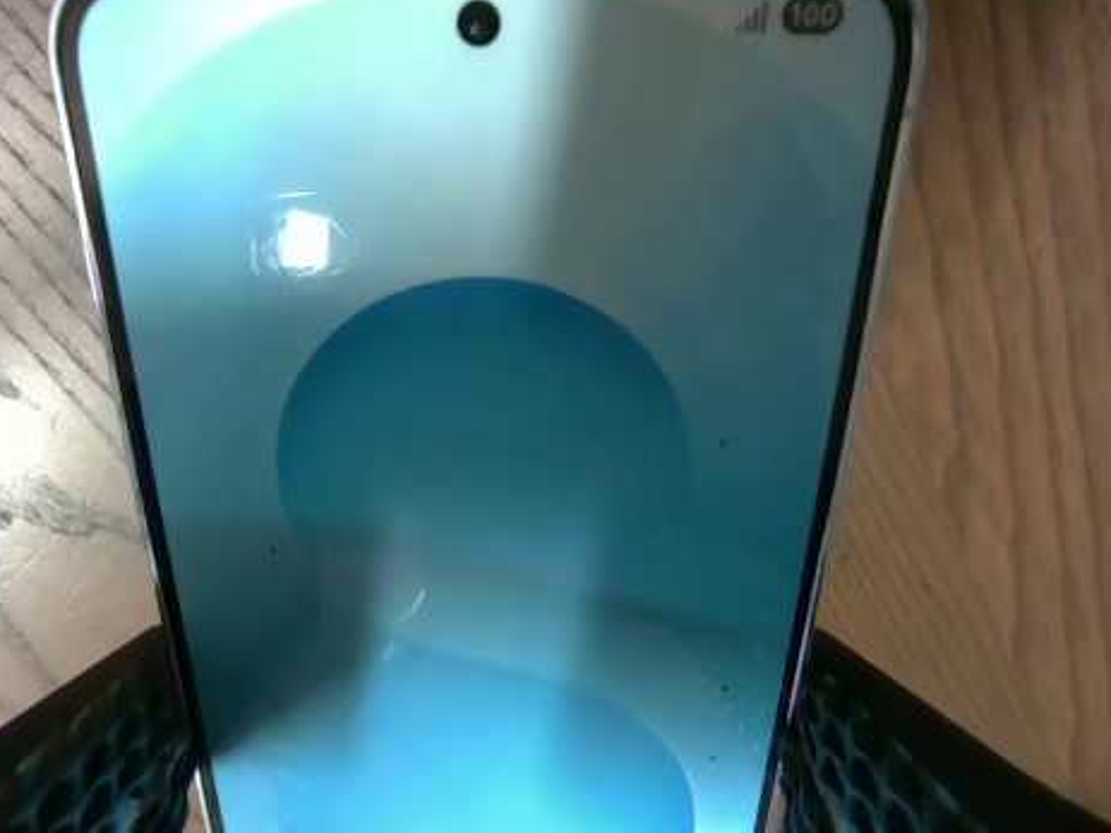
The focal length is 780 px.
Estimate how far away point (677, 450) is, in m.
0.07
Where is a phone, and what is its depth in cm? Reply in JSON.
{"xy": [488, 200], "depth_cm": 6.7}
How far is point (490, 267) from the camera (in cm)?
6.9
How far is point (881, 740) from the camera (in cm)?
7.0
